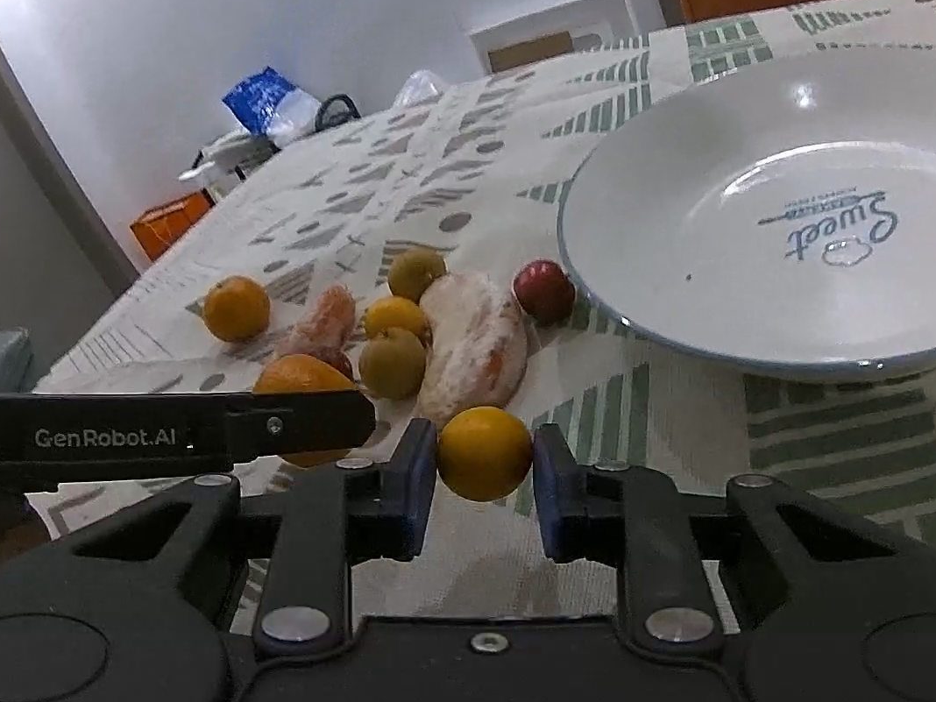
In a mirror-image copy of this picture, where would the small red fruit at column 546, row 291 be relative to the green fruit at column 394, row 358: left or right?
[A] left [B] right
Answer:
[A]
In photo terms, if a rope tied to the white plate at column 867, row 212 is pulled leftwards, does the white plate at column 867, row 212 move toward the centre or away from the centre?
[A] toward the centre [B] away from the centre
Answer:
[A]
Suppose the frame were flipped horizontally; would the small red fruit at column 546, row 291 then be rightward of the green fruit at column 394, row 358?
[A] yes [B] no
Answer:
[B]
